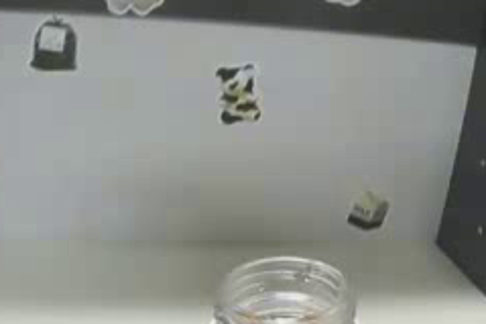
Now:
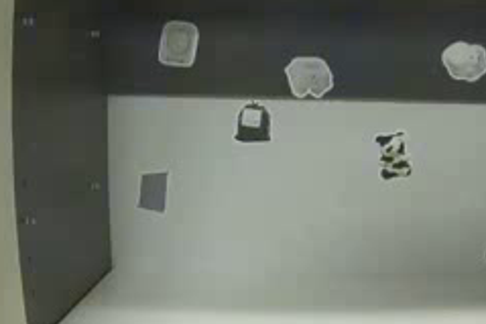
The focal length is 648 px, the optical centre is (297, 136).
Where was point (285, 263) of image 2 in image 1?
[94, 228]
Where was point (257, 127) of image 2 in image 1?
[59, 51]
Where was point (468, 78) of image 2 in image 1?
[344, 1]
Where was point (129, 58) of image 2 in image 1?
out of view
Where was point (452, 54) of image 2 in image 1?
out of view
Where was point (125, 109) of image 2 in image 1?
out of view
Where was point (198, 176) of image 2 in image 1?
out of view
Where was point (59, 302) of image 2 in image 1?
out of view
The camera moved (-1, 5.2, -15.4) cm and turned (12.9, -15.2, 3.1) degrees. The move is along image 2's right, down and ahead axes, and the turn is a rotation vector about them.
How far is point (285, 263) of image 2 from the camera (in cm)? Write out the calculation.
Same point in image 1: (94, 228)
Lens distortion: too large to triangulate
Depth by eye ~ 62.9 cm
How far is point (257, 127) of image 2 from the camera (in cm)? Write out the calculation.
Same point in image 1: (59, 51)
Lens distortion: too large to triangulate
Depth by eye ~ 62.7 cm
